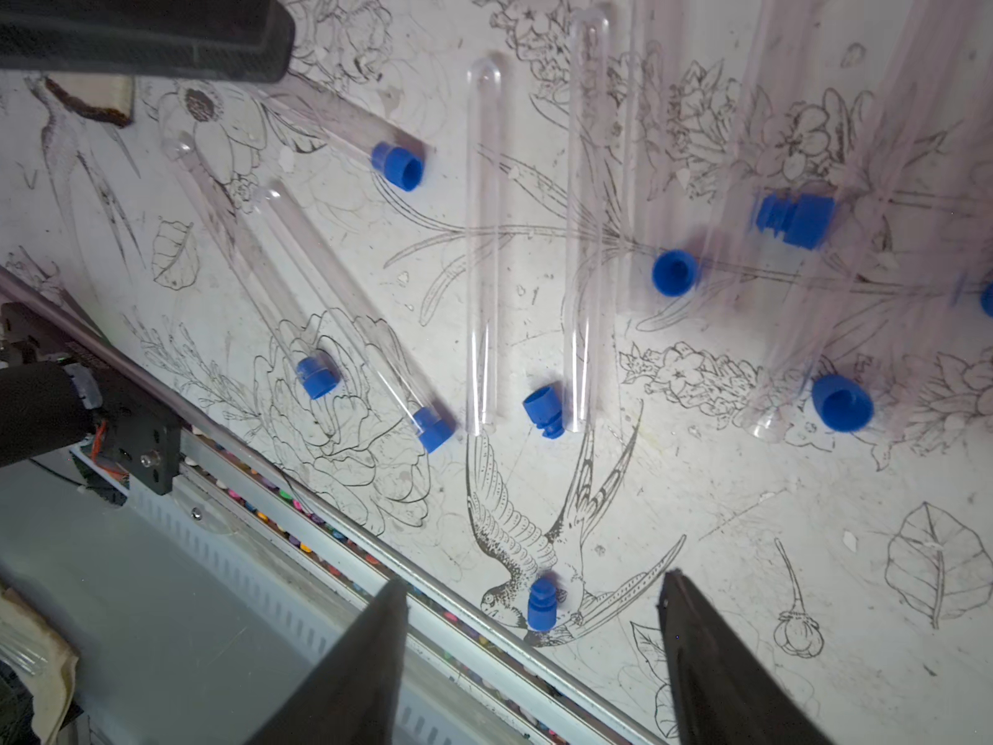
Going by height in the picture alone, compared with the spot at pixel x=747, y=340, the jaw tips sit lower.
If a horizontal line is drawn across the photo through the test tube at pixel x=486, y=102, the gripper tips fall below it.
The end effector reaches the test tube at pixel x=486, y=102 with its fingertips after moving 0.023 m left, 0.101 m up and 0.141 m forward.
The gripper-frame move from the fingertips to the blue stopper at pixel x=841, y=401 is 0.103 m right, 0.013 m up and 0.061 m forward.
